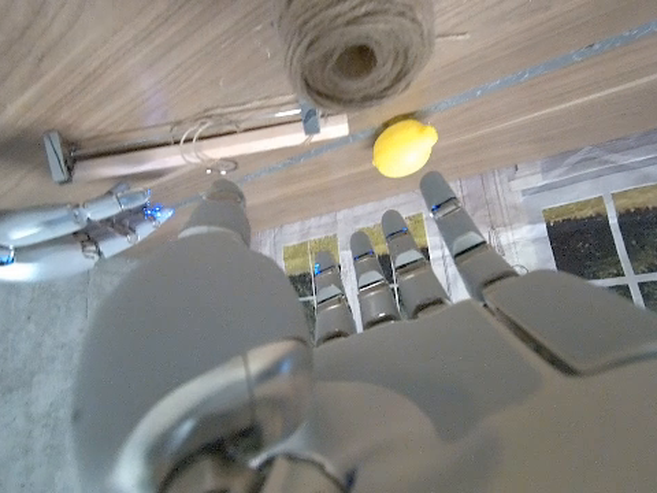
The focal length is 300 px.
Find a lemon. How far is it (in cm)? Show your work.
Location: (405, 141)
Edge pixels: (379, 136), (426, 160)
Size in pixels = √((426 − 379)² + (160 − 136)²) = 53 px
Real size ≈ 6.2 cm
Depth = focal length × real size ÷ size in pixels = 300 × 6.2 ÷ 53 = 35.1 cm
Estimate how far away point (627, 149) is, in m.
0.476
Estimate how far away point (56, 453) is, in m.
0.729
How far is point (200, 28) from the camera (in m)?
0.228
